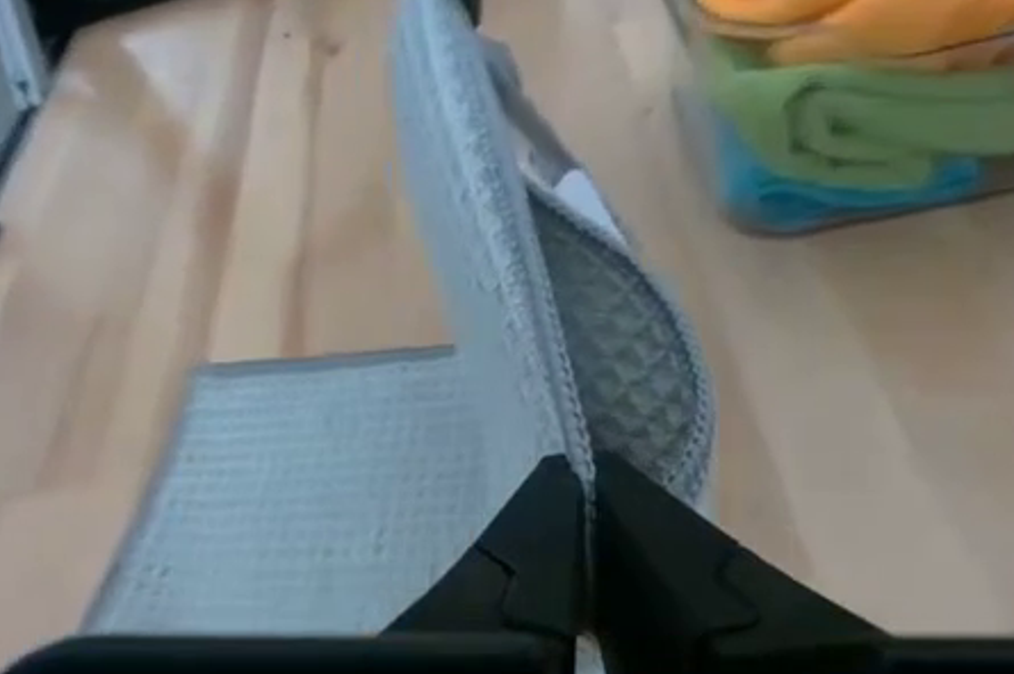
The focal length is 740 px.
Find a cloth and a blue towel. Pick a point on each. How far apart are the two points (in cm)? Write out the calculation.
Cloth: pixel (928, 1), depth ≈ 24.3 cm
Blue towel: pixel (782, 206), depth ≈ 31.2 cm
Offset in the image plane ≈ 5.9 cm
Depth offset = 31.2 − 24.3 = 6.9 cm
Distance = √(offset in the image plane² + depth offset²) = √(5.9² + 6.9²) = 9.1 cm
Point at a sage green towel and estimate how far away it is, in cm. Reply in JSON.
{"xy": [848, 126], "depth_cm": 28.0}
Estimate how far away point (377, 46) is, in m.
0.49
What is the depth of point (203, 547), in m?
0.30
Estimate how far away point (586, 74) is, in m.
0.42
